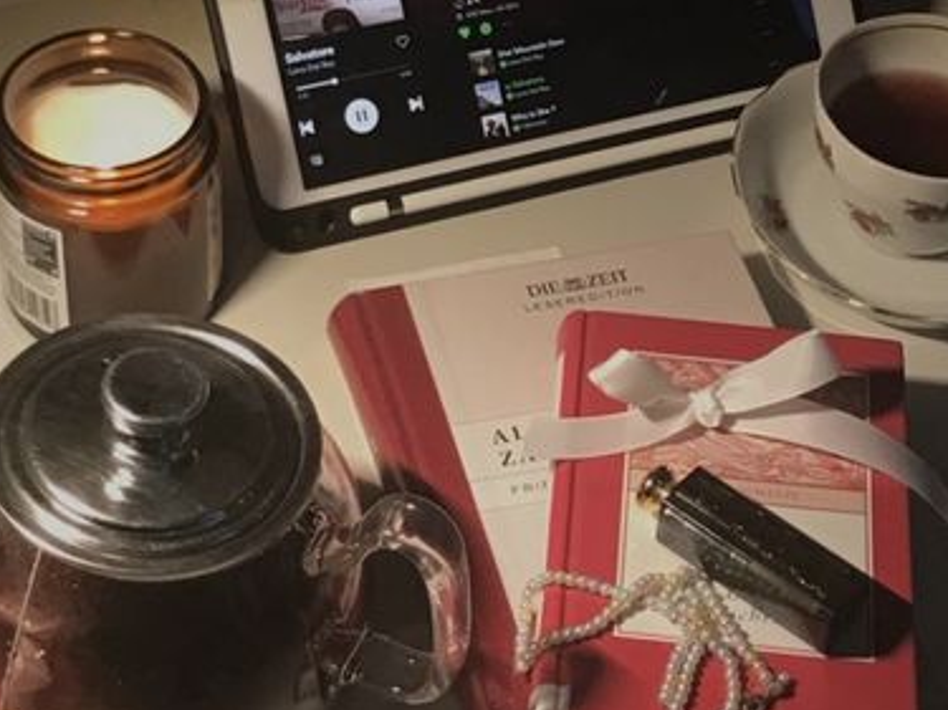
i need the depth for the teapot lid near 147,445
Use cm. It's roughly 95.9 cm from the lens.
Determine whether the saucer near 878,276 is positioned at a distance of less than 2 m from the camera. yep
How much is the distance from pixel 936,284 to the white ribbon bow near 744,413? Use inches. Estimated: 5.2 in.
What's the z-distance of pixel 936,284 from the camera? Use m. That's 1.187 m.
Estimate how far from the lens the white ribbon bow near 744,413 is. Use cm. About 108.7 cm from the camera.
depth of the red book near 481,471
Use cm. It's roughly 110.1 cm from the lens.
